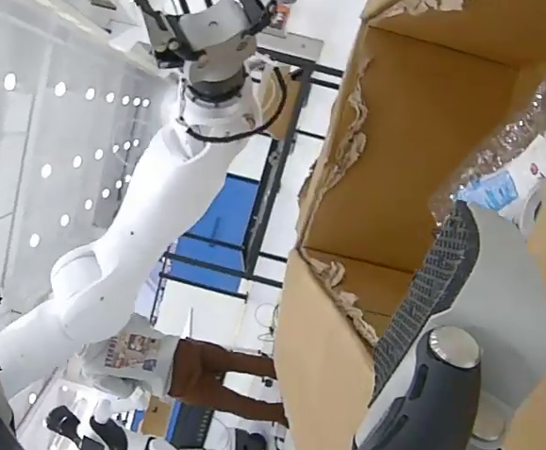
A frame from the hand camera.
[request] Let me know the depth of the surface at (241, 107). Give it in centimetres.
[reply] 47 cm
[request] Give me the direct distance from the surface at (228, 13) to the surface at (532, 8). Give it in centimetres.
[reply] 23 cm
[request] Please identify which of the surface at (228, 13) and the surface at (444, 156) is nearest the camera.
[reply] the surface at (228, 13)
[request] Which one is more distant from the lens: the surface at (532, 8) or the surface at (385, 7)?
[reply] the surface at (385, 7)
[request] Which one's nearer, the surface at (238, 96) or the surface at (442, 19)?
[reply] the surface at (442, 19)
